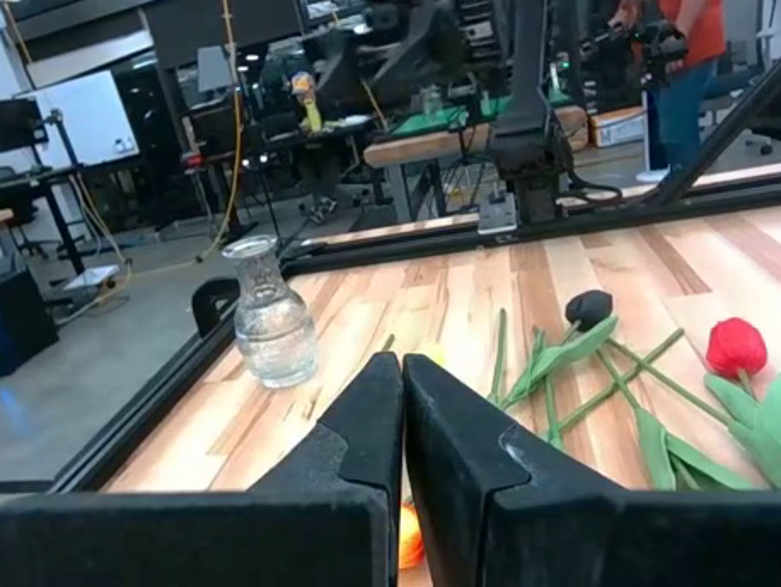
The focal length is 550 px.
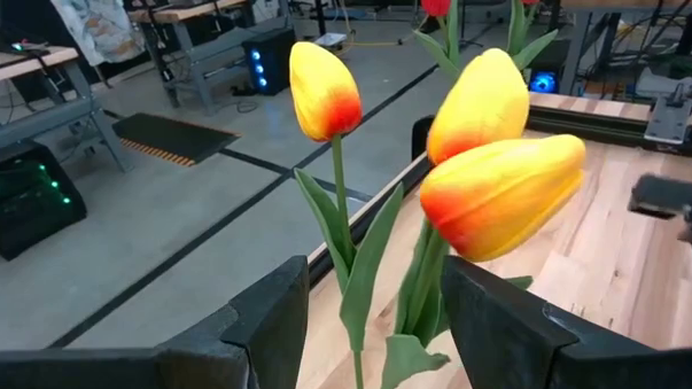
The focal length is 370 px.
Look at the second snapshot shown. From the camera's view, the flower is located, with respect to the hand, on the right.
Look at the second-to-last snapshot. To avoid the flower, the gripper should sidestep left.
